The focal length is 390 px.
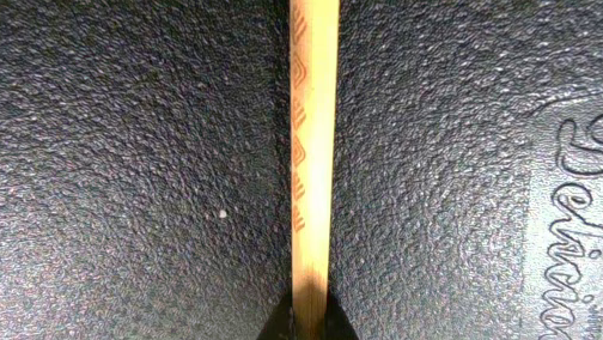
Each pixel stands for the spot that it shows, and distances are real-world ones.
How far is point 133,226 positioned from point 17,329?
0.049 metres

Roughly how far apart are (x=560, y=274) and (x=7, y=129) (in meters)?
0.125

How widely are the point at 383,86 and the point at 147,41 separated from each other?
0.044m

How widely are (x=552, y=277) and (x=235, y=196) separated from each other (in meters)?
0.076

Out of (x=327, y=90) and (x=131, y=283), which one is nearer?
(x=327, y=90)

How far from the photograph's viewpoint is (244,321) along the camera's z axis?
97mm

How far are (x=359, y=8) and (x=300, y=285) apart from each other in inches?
2.22

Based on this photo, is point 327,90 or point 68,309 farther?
point 68,309

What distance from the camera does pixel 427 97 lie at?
0.074 m

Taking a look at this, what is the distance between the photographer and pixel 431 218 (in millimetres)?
84

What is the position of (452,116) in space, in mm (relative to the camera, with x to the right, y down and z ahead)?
(29, -10, 75)

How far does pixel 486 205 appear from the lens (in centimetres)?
8.3

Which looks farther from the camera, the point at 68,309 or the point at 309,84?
the point at 68,309

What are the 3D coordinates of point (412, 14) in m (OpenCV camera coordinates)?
(0.019, -0.027, 0.068)

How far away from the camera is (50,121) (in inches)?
3.01

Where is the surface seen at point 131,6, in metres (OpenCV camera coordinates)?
(-0.030, -0.028, 0.068)

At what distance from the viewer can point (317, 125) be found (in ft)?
0.238

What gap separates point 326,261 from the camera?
84 millimetres

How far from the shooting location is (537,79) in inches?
2.82

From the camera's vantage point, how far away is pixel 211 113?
2.97 inches

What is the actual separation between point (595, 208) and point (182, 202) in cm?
8.9
